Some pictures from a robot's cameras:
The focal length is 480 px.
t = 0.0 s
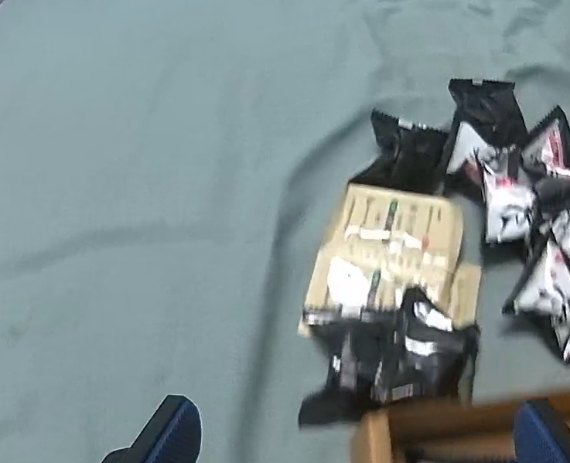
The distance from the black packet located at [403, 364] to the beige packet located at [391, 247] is 3 inches.
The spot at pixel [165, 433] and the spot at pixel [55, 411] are 7 inches apart.
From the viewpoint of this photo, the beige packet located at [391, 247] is 10 inches away.
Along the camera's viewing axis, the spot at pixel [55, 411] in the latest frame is 9 inches out.
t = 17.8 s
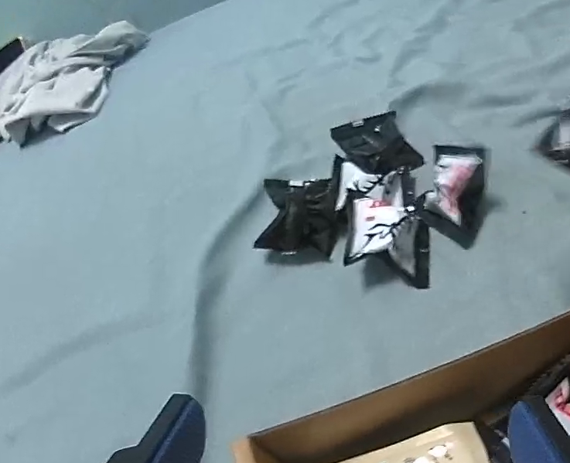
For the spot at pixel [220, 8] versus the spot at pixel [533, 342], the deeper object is the spot at pixel [220, 8].
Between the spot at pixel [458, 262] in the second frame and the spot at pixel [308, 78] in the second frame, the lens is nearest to the spot at pixel [458, 262] in the second frame.
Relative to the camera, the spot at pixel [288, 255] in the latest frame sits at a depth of 13 inches.
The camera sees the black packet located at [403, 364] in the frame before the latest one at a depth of 8 inches.
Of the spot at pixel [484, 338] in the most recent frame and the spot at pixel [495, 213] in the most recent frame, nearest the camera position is the spot at pixel [484, 338] in the most recent frame.
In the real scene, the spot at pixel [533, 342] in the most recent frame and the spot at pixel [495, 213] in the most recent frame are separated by 6 inches, point to point.
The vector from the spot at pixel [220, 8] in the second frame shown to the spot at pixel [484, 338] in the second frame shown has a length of 31 inches.
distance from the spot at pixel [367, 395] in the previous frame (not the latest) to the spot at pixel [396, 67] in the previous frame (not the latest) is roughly 11 inches
